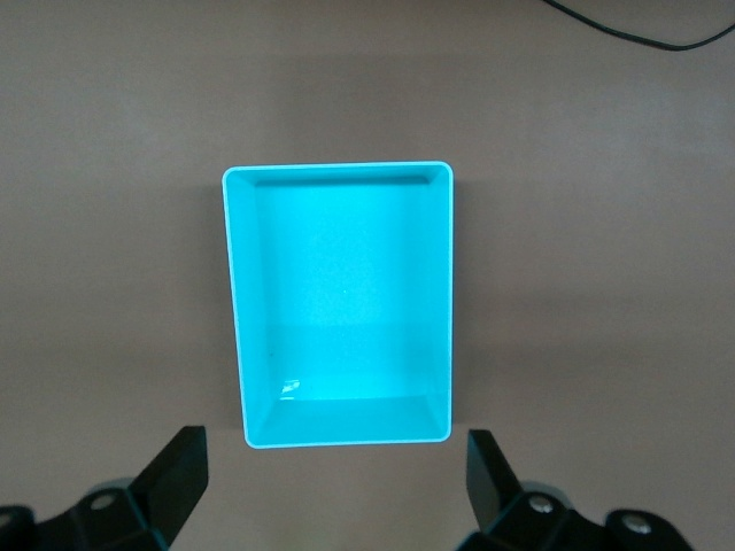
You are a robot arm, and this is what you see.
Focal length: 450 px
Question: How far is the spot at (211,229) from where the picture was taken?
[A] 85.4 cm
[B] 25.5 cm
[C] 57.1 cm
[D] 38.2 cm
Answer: [C] 57.1 cm

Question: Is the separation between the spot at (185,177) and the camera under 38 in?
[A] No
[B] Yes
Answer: [B] Yes

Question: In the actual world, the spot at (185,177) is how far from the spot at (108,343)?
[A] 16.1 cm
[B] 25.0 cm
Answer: [B] 25.0 cm

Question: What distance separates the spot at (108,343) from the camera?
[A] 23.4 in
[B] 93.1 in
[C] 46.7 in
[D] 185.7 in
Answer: [A] 23.4 in

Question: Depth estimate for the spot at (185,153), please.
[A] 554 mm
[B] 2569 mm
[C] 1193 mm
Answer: [A] 554 mm

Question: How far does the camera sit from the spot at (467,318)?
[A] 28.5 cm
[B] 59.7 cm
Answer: [B] 59.7 cm

